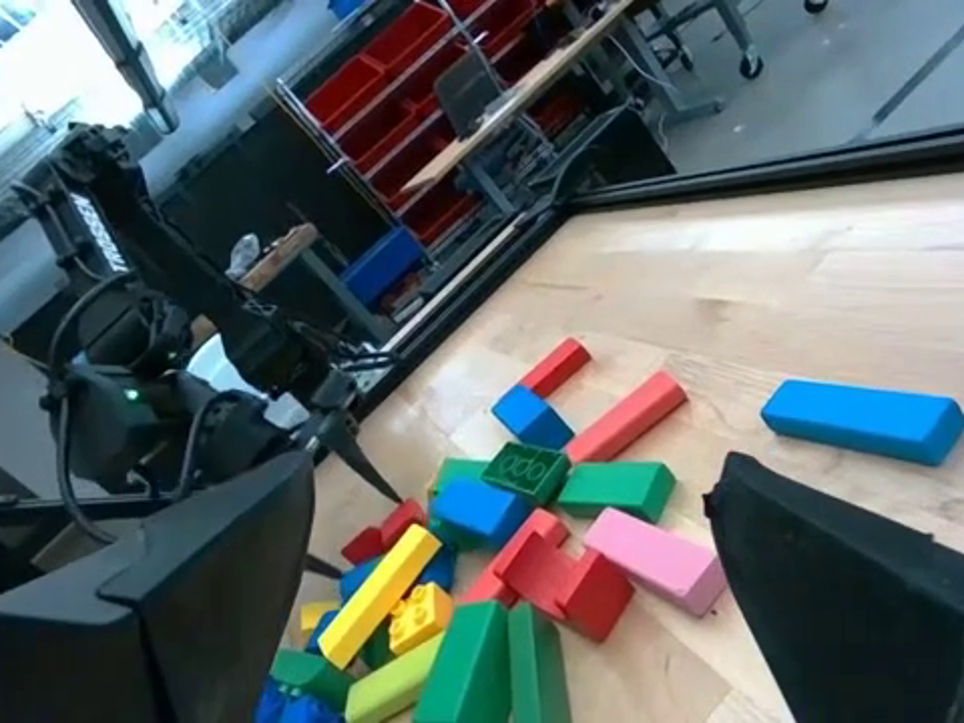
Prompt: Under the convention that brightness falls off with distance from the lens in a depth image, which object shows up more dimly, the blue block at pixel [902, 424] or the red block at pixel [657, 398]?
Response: the red block

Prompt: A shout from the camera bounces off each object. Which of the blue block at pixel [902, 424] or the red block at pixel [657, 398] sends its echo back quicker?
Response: the blue block

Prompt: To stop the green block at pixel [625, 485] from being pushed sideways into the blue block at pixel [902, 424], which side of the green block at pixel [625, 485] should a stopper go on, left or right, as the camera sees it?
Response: right

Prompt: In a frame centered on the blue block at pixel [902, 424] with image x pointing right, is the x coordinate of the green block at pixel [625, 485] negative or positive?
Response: negative

